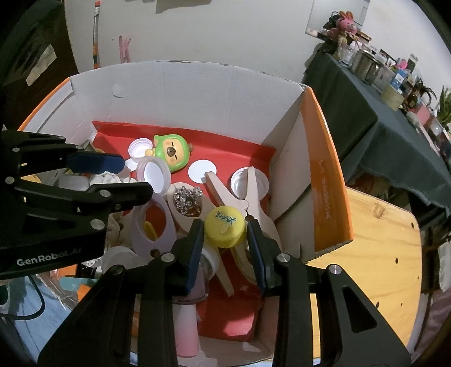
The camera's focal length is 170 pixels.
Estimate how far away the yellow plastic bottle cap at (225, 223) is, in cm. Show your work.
True size ≈ 3.0 cm
Endpoints: (225, 205), (225, 248)
Size in the image = 248 - 205 = 43 px
Depth = focal length · true size / size in the image = 170 · 3.0 / 43 = 11.9 cm
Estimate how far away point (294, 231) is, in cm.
11.1
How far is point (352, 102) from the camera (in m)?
0.383
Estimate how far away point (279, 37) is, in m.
0.654
